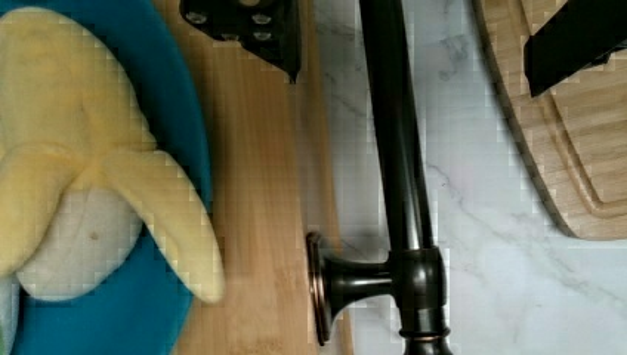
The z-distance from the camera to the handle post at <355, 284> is 21.9 cm.
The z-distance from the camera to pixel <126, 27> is 18.6 cm.
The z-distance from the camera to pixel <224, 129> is 19.3 cm.
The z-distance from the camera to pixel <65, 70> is 15.9 cm.
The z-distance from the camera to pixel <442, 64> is 31.2 cm.
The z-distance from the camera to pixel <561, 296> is 29.3 cm.
